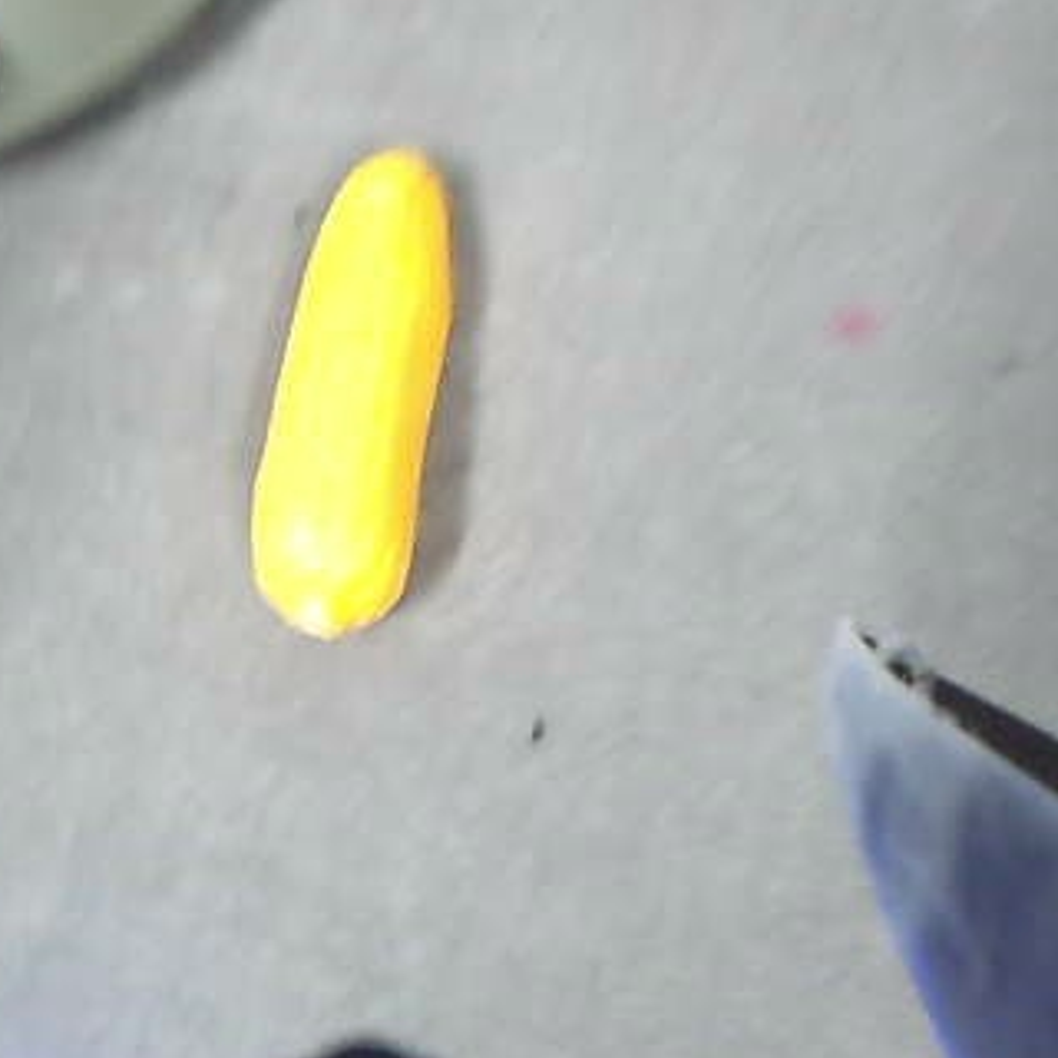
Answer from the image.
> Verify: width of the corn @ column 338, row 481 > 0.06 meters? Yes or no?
No.
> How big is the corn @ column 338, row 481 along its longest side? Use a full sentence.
The longest visible dimension of the corn @ column 338, row 481 is 13.5 centimeters.
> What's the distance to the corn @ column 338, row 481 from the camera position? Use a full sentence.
The z-distance from the camera to the corn @ column 338, row 481 is 36.6 centimeters.
